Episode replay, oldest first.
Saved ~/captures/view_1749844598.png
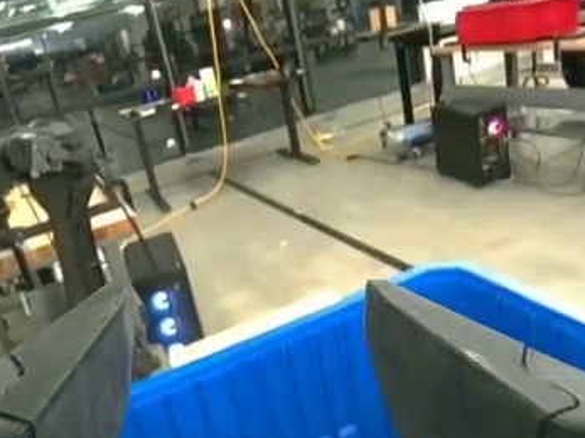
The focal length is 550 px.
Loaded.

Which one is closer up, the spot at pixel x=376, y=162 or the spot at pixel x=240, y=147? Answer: Looking at the spot at pixel x=376, y=162 and the spot at pixel x=240, y=147, what sits nearer the lens is the spot at pixel x=376, y=162.
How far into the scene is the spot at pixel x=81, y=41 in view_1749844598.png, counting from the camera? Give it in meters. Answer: From where the picture was taken, the spot at pixel x=81, y=41 in view_1749844598.png is about 4.45 m away.
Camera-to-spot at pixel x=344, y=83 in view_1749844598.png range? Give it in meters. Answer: The distance from the camera to the spot at pixel x=344, y=83 in view_1749844598.png comes out to 5.55 m.
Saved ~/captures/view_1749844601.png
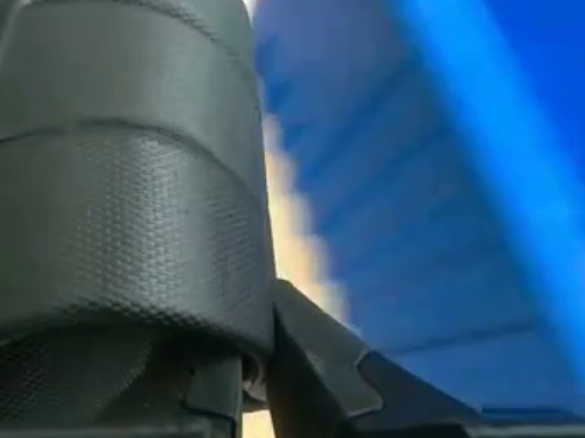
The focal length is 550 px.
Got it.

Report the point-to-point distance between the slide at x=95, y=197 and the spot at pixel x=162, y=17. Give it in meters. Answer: The slide at x=95, y=197 and the spot at pixel x=162, y=17 are 0.04 m apart.
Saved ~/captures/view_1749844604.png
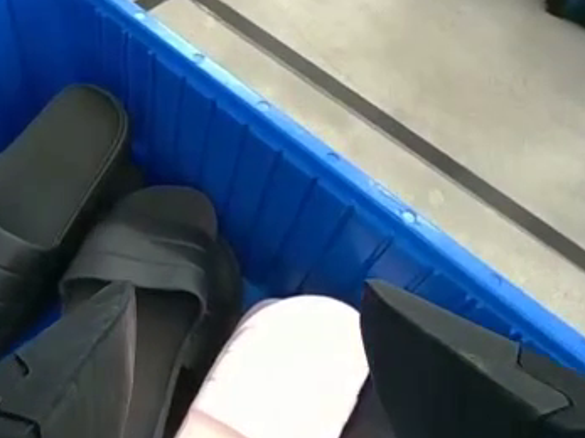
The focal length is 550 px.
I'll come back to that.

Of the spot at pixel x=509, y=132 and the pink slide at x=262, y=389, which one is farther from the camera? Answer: Of the pink slide at x=262, y=389 and the spot at pixel x=509, y=132, the one farther from the camera is the spot at pixel x=509, y=132.
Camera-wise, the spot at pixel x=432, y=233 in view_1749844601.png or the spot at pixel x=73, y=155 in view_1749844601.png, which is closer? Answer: From the camera's viewpoint, the closer of the spot at pixel x=432, y=233 in view_1749844601.png and the spot at pixel x=73, y=155 in view_1749844601.png is the spot at pixel x=73, y=155 in view_1749844601.png.
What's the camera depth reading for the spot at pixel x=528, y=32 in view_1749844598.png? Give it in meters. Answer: From the look of it, the spot at pixel x=528, y=32 in view_1749844598.png is 3.46 m from the camera.
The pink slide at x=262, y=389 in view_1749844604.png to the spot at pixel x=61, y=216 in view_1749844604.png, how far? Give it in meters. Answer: The direct distance between the pink slide at x=262, y=389 in view_1749844604.png and the spot at pixel x=61, y=216 in view_1749844604.png works out to 0.20 m.
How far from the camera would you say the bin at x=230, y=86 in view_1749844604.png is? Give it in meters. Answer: Relative to the camera, the bin at x=230, y=86 in view_1749844604.png sits at a depth of 0.40 m.
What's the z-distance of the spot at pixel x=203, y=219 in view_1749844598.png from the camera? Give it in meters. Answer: The estimated depth of the spot at pixel x=203, y=219 in view_1749844598.png from the camera is 4.00 m.
